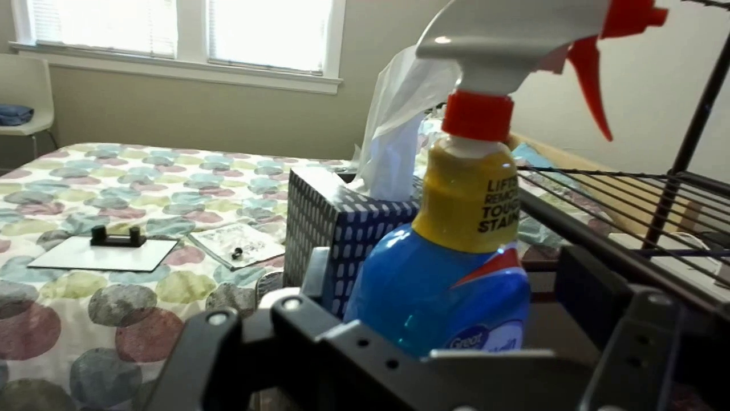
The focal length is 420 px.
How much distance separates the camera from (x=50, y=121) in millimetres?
2331

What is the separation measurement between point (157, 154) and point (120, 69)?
3.140 ft

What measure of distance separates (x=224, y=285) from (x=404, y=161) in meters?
0.869

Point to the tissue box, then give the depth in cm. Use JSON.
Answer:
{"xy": [354, 240], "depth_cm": 30.3}

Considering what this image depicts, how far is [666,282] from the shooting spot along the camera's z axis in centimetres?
20.8

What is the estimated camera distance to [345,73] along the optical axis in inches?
115.49

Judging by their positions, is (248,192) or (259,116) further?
(259,116)

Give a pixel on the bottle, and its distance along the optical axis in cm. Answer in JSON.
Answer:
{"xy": [467, 199], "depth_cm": 20.3}

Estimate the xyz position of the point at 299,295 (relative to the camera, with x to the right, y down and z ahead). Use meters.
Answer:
(-0.020, 0.025, 0.120)

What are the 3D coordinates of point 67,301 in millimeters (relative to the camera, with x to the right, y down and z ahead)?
(-670, 206, 934)

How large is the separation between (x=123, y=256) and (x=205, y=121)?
187.7cm

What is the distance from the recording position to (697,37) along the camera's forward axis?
3.980ft

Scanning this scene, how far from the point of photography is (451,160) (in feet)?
0.671

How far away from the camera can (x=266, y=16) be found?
2760 millimetres

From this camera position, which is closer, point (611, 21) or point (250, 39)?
point (611, 21)

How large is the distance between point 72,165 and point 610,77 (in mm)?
2156

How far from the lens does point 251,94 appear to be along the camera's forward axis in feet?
9.271

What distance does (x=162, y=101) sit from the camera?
2.715 metres

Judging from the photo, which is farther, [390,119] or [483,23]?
[390,119]
